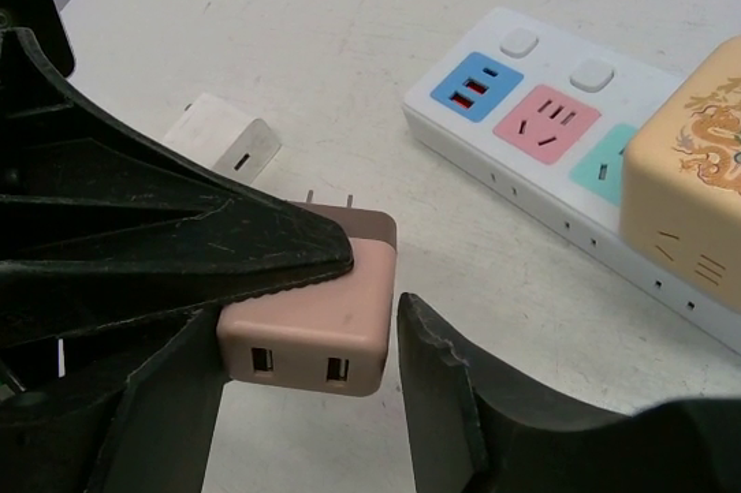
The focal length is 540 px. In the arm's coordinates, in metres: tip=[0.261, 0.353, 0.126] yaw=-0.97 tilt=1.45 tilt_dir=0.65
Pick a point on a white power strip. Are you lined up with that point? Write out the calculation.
White power strip: pixel (532, 108)
Where the gripper would land if lowered straight down: (314, 306)
Error right in the image: about 0.073 m
Error up in the image: about 0.119 m
Image right, in the arm's axes = (cos(yaw), sin(yaw)) = (cos(-0.97), sin(-0.97)) = (0.565, -0.825)
Image up, in the arm's axes = (-sin(yaw), cos(yaw)) = (0.825, 0.565)
Move = error right * image right + error up * image up = 0.073 * (0.565, -0.825) + 0.119 * (0.825, 0.565) = (0.139, 0.007) m
New position = tip + move = (0.261, 0.353) + (0.139, 0.007) = (0.400, 0.360) m
Length of the move = sqrt(0.139^2 + 0.007^2) = 0.139 m
Lined up (within 0.02 m)? 0.139 >= 0.02, so no
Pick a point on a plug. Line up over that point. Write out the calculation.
Plug: pixel (234, 144)
Where the gripper would land if lowered straight down: (314, 306)
Error right in the image: about -0.089 m
Error up in the image: about 0.152 m
Image right, in the arm's axes = (cos(yaw), sin(yaw)) = (cos(-0.97), sin(-0.97)) = (0.565, -0.825)
Image up, in the arm's axes = (-sin(yaw), cos(yaw)) = (0.825, 0.565)
Move = error right * image right + error up * image up = -0.089 * (0.565, -0.825) + 0.152 * (0.825, 0.565) = (0.075, 0.159) m
New position = tip + move = (0.261, 0.353) + (0.075, 0.159) = (0.336, 0.512) m
Length of the move = sqrt(0.075^2 + 0.159^2) = 0.176 m
Lined up before the move (within 0.02 m)? 0.176 >= 0.02, so no
